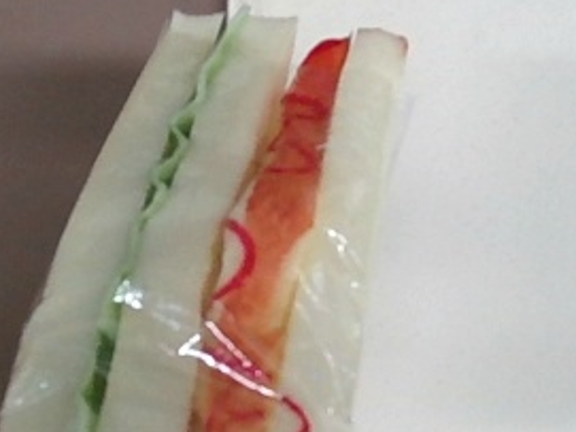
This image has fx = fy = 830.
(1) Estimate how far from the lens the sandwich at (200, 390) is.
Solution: 12.7cm.
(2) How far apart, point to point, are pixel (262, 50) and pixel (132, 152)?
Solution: 4.0cm.
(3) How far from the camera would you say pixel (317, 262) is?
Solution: 14.2cm.
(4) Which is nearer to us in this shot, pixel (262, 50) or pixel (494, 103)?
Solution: Pixel (262, 50).
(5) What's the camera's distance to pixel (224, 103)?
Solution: 17.1cm.
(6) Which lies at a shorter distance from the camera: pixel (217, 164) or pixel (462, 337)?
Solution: Pixel (217, 164).
